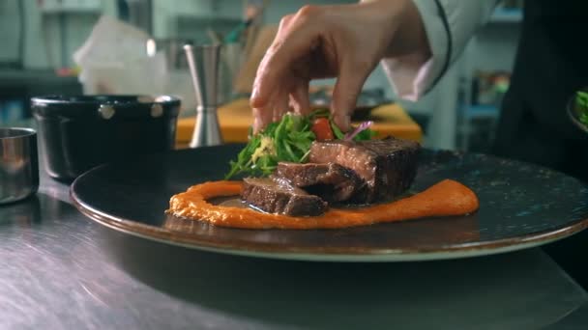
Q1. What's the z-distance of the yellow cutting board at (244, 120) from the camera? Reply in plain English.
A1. The yellow cutting board at (244, 120) lies at roughly 87.0 cm from the camera.

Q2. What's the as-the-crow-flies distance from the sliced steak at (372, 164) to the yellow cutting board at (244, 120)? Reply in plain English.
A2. Taking depth into account, the sliced steak at (372, 164) and the yellow cutting board at (244, 120) are 36.0 cm apart.

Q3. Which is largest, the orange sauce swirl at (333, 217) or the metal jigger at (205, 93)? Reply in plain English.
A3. Physically, out of the metal jigger at (205, 93) and the orange sauce swirl at (333, 217), the larger is the orange sauce swirl.

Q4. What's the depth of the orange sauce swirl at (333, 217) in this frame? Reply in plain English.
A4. In this image, the depth of the orange sauce swirl at (333, 217) is roughly 46.9 cm.

